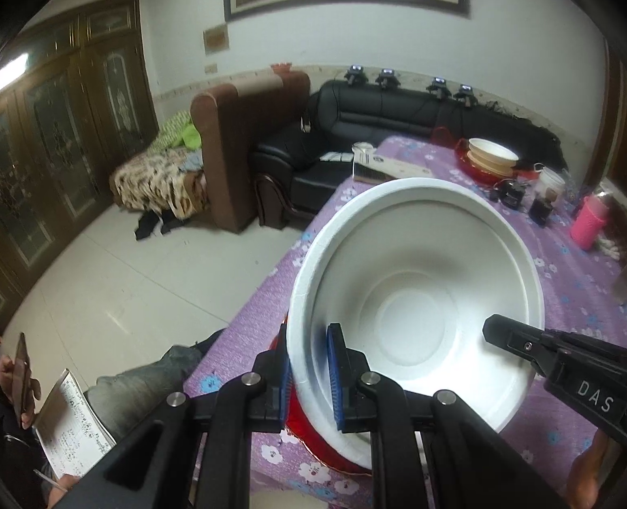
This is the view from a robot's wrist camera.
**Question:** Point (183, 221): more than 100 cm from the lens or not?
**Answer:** yes

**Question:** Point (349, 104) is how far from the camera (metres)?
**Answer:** approx. 1.407 m

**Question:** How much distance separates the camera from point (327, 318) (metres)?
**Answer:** approx. 0.124 m

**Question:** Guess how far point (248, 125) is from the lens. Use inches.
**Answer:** approx. 48.2 in

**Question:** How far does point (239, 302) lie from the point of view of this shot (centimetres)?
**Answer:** approx. 122.3 cm

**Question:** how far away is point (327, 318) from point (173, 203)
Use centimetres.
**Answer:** approx. 175.5 cm

